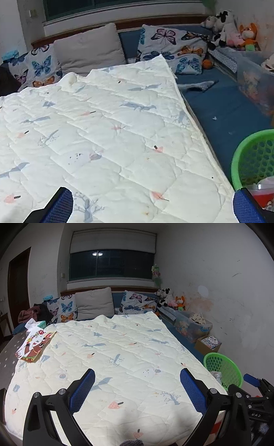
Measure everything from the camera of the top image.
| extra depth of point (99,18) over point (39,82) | 0.61 metres. |
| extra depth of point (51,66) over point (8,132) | 1.22 metres. |
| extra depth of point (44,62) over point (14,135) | 1.23 metres. |
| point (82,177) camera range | 0.29 metres. |
